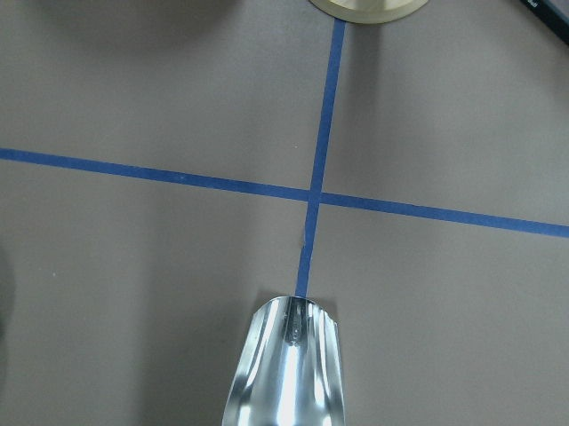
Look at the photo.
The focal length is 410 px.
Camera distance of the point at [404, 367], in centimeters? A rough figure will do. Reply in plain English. The point at [404, 367] has a depth from the camera of 36 cm.
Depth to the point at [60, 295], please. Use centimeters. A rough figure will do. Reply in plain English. By my estimate, the point at [60, 295] is 36 cm from the camera.
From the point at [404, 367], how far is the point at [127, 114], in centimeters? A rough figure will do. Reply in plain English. Measured point to point, the point at [404, 367] and the point at [127, 114] are 33 cm apart.
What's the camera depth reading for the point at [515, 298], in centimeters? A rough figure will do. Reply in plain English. The range from the camera to the point at [515, 298] is 35 cm.
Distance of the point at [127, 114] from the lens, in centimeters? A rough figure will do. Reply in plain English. Along the camera's viewing axis, the point at [127, 114] is 36 cm out.
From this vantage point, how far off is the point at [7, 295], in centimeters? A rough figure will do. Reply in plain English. The camera depth at the point at [7, 295] is 36 cm.
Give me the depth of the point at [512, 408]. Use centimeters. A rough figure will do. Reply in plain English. By my estimate, the point at [512, 408] is 35 cm from the camera.
